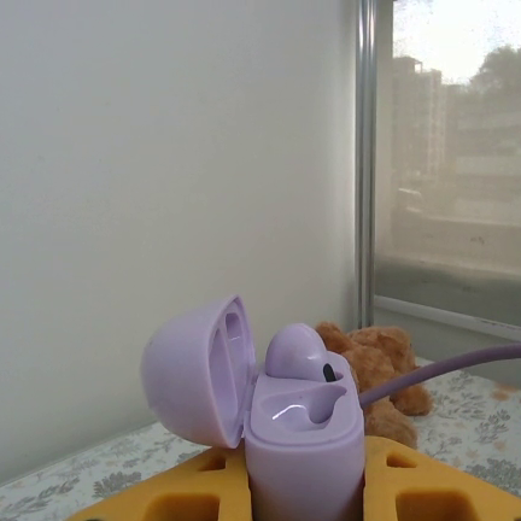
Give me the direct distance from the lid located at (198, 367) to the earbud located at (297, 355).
Looks like 3 cm.
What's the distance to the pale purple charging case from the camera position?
Approximately 7 cm.
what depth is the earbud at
Somewhere near 10 cm.
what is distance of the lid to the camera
It's 8 cm away.
